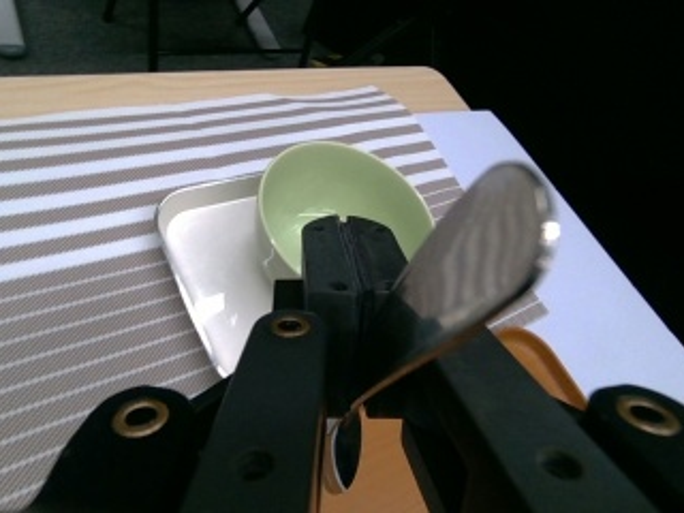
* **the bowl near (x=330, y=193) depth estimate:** 0.339 metres.
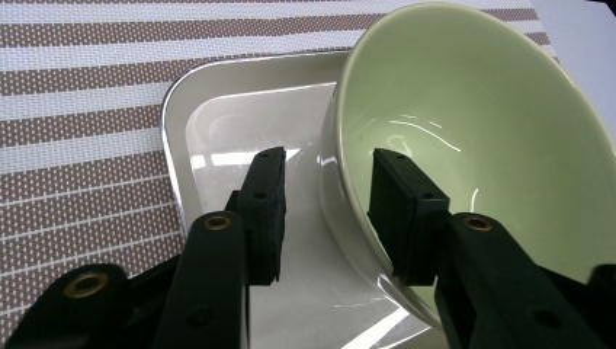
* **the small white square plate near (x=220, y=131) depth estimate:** 0.145 metres.
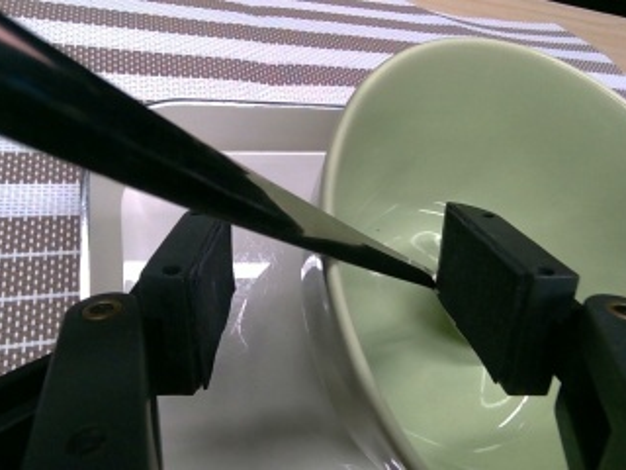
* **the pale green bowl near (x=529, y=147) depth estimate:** 0.132 metres.
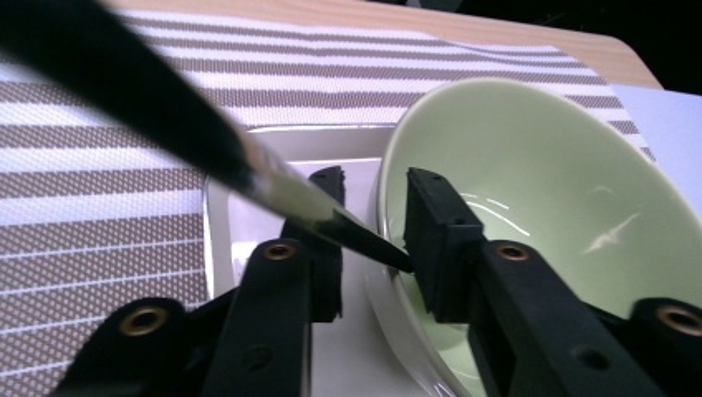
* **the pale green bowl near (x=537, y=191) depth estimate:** 0.157 metres.
